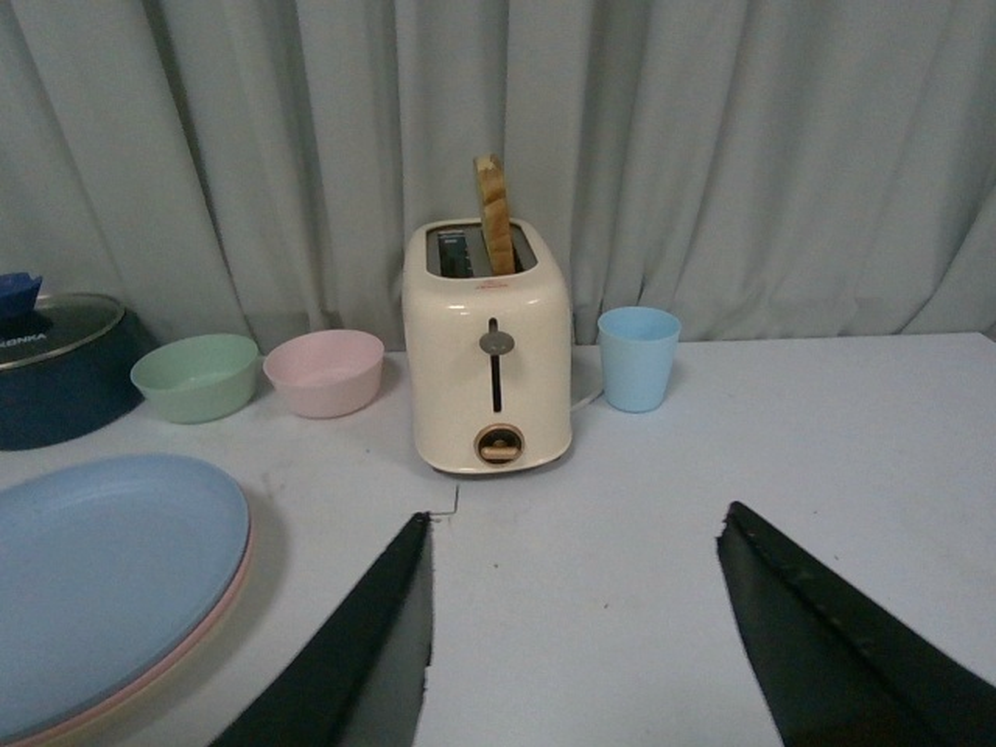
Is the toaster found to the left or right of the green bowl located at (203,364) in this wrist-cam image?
right

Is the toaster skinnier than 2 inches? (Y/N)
N

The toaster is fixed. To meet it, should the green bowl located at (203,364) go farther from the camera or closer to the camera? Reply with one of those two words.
closer

